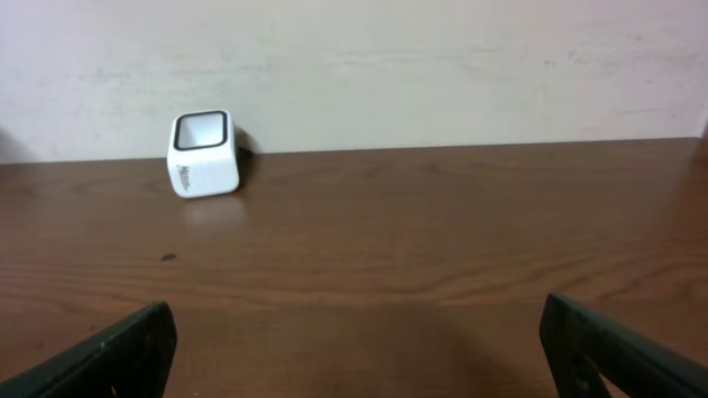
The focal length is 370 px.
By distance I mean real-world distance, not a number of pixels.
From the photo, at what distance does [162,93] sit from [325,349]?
48.7 centimetres

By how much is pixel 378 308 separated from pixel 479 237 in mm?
147

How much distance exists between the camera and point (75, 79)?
0.555 m

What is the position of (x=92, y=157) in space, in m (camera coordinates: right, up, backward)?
(-0.457, 0.073, -0.627)

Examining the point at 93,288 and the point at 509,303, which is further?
the point at 93,288

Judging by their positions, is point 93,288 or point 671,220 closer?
point 93,288

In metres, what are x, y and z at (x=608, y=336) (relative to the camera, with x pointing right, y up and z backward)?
(0.051, -0.028, -0.072)

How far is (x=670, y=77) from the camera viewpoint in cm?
53.3

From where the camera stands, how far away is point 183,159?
46.2 centimetres

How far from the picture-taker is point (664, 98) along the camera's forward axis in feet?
1.800

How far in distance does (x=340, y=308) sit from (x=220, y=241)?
0.174 meters

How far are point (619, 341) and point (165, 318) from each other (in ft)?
0.331

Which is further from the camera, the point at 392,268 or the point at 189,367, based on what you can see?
the point at 392,268

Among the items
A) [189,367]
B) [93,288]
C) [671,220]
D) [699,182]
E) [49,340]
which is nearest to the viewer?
[189,367]

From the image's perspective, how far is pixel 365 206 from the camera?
0.457 m

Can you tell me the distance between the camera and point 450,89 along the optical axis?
0.550 m

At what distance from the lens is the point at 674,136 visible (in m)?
0.580

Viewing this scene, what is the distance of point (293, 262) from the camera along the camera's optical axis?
0.372 m

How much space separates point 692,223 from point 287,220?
44.9 centimetres

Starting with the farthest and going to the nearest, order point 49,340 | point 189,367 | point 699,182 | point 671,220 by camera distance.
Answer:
point 699,182 → point 671,220 → point 49,340 → point 189,367

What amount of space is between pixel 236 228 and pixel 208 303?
0.117m

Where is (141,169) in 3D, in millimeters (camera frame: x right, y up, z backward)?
(-345, 47, -585)

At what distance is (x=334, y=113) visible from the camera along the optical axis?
0.575 m
